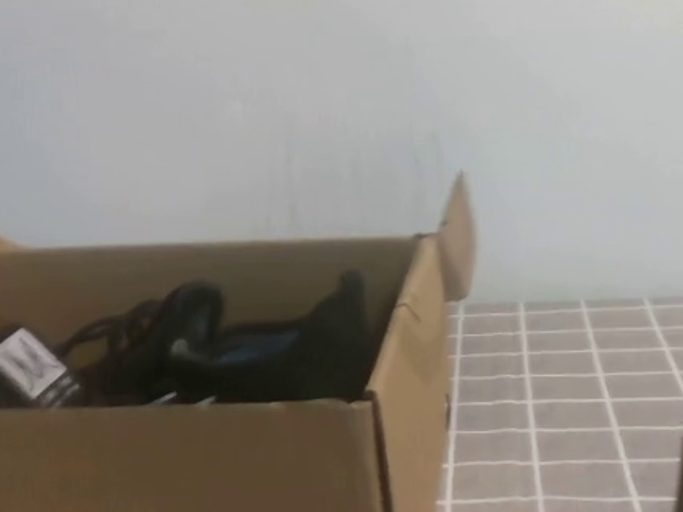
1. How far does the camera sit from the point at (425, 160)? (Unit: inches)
It's about 29.9 inches away.
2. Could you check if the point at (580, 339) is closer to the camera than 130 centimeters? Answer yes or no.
yes
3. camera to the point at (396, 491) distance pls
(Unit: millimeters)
I'd say 369 millimeters.
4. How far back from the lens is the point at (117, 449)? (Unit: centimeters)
36.4 centimeters, roughly.
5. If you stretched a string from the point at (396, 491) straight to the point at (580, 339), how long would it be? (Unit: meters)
Looks like 0.372 meters.
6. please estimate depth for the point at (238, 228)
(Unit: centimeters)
Depth: 79.8 centimeters.
